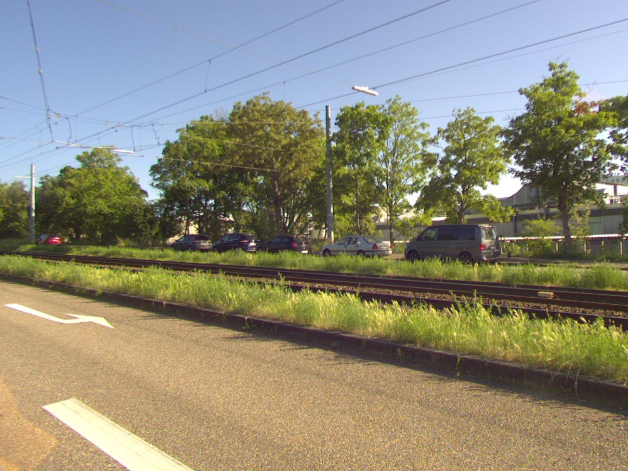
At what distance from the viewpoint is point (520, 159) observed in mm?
25846

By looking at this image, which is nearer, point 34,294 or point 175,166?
point 34,294

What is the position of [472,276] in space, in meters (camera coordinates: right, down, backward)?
(4.64, 1.16, -13.64)

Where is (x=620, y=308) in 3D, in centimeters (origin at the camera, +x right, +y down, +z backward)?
(565, 133, -837)

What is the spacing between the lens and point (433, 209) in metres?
31.9

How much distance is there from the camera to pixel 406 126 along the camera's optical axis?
40.5m

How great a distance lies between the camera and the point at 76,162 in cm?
6668

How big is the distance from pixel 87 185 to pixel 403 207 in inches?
1742

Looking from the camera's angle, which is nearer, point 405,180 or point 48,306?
point 48,306

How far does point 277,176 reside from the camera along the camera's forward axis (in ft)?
134

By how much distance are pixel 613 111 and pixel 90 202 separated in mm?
61578

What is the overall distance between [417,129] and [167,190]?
25.6 meters

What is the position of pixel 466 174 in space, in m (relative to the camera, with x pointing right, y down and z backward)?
(10.05, -3.93, -30.68)

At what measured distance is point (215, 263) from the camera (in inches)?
917

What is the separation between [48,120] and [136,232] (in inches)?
1655

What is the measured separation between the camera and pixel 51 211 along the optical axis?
74.5 meters

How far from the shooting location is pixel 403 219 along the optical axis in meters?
38.1

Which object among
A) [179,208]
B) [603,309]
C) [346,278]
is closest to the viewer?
[603,309]

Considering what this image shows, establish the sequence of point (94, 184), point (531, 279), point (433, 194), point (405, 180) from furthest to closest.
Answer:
point (94, 184) → point (405, 180) → point (433, 194) → point (531, 279)

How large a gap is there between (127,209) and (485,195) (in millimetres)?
48893

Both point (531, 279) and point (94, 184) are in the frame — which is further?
point (94, 184)

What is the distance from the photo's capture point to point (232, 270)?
20.3 meters

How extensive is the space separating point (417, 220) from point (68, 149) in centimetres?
2492
